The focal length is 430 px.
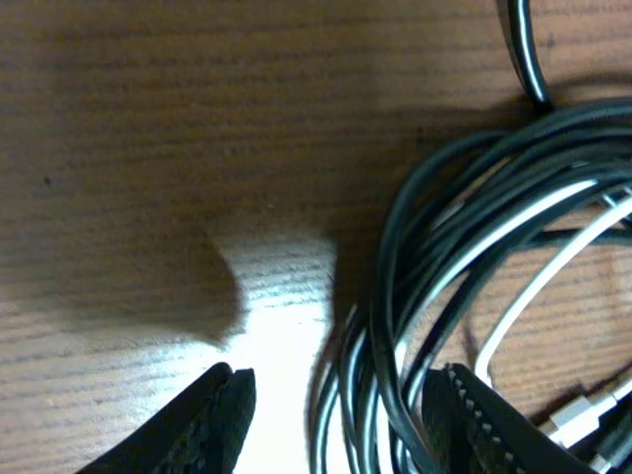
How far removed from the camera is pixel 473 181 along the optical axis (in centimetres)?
9.8

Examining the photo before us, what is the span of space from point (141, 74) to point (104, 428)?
0.284ft

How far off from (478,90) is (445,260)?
1.63 inches

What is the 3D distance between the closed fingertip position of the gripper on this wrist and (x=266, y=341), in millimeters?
24

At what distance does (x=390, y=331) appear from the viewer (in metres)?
0.096

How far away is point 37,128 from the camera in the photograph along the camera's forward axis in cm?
8.7

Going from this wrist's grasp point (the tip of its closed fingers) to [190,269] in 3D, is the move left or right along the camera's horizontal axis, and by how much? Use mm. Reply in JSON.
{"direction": "left", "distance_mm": 34}

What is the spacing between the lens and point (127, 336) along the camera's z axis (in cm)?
10.4

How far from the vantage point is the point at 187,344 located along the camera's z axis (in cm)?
10.7

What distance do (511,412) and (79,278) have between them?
0.091m

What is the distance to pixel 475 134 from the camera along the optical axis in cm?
10.0

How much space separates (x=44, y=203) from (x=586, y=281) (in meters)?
0.143

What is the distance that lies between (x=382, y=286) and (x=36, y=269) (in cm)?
7.6

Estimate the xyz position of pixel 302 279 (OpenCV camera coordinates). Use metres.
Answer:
(-0.003, 0.011, 0.107)

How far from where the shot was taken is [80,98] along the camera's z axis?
0.284 feet

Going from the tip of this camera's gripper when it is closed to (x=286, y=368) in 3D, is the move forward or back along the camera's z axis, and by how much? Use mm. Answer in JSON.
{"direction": "forward", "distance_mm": 19}

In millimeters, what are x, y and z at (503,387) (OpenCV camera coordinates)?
(59, 47, 130)

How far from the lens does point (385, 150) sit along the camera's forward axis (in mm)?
100

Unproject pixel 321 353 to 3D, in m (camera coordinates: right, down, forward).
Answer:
(0.002, 0.031, 0.115)

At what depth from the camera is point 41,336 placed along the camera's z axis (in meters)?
0.100

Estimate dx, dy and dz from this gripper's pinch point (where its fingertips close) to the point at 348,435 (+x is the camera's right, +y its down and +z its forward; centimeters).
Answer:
(0.4, 1.6, 1.2)

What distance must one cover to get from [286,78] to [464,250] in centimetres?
5.5
